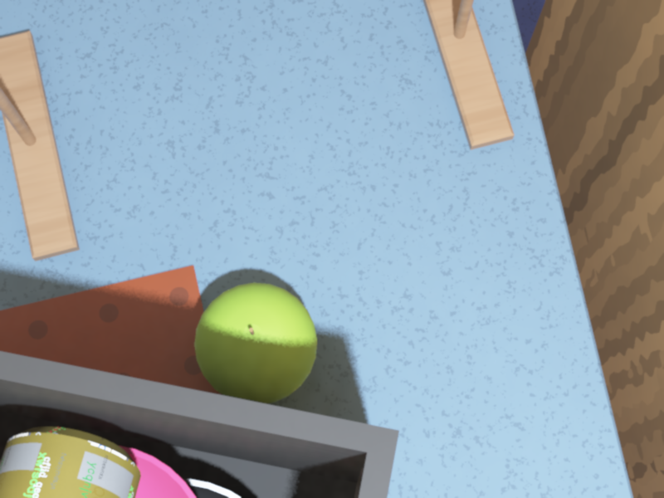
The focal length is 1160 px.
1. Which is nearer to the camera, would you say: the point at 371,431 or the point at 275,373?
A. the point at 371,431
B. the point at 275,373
A. the point at 371,431
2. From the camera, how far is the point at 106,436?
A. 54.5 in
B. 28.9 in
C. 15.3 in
B. 28.9 in
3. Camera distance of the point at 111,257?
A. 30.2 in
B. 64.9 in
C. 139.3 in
A. 30.2 in
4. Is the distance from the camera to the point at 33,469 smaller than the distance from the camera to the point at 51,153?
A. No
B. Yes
B. Yes
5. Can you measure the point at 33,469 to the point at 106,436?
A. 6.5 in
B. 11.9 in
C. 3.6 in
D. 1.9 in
A. 6.5 in
